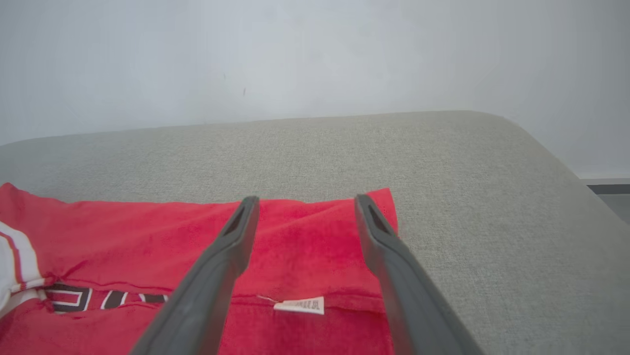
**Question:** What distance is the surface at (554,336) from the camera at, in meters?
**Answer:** approximately 0.145 m

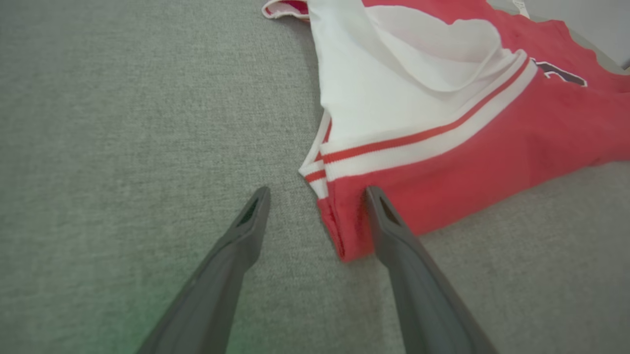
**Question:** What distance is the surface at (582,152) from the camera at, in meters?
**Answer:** approximately 0.158 m

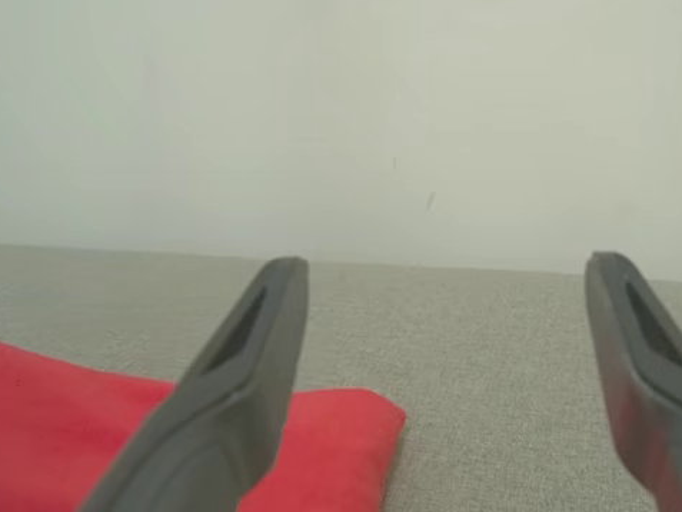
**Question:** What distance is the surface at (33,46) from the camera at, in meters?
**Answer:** approximately 0.759 m

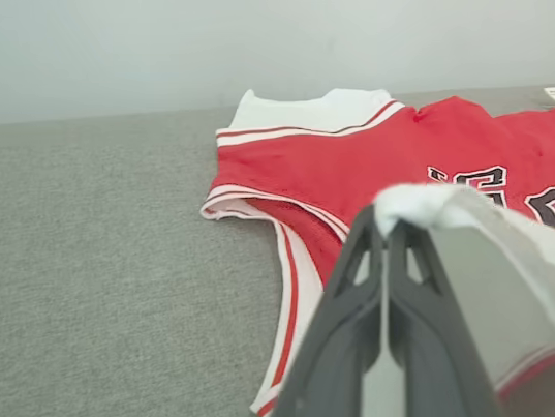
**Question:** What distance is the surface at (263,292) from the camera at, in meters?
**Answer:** approximately 0.269 m

